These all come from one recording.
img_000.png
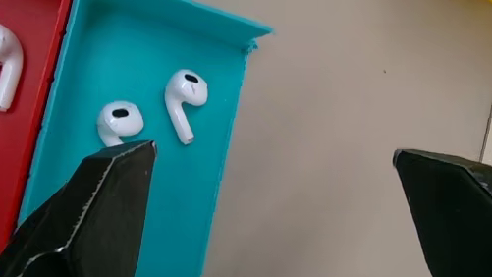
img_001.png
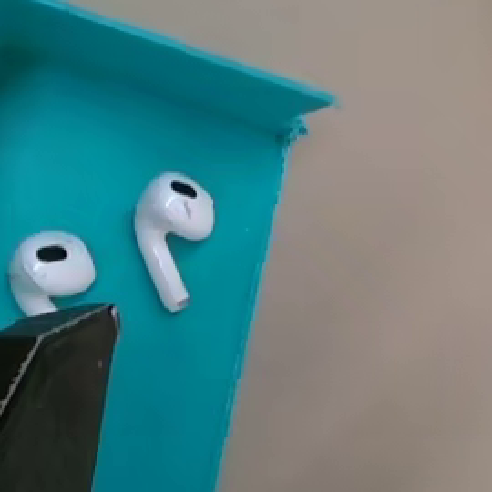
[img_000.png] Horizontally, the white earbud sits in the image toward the left.
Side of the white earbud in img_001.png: left.
